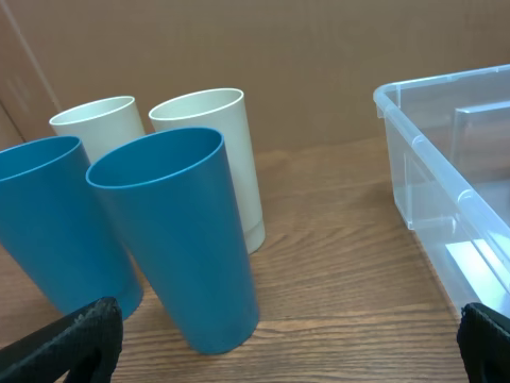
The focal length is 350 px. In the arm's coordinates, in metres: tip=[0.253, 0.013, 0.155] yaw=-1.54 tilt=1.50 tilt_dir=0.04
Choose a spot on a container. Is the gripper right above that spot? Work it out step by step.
Container: at (463, 117)
Going straight down, the gripper lands: below the image
Error right in the image ≈ 0.183 m
Error up in the image ≈ 0.312 m
Image right, in the arm's axes = (cos(yaw), sin(yaw)) = (cos(-1.54), sin(-1.54)) = (0.031, -1.000)
Image up, in the arm's axes = (-sin(yaw), cos(yaw)) = (1.000, 0.031)
Move = error right * image right + error up * image up = 0.183 * (0.031, -1.000) + 0.312 * (1.000, 0.031) = (0.318, -0.173) m
Goal = tip + move = (0.253, 0.013) + (0.318, -0.173) = (0.571, -0.160) m
Length of the move = sqrt(0.318^2 + (-0.173)^2) = 0.362 m
Lined up (within 0.02 m)? 0.362 >= 0.02, so no
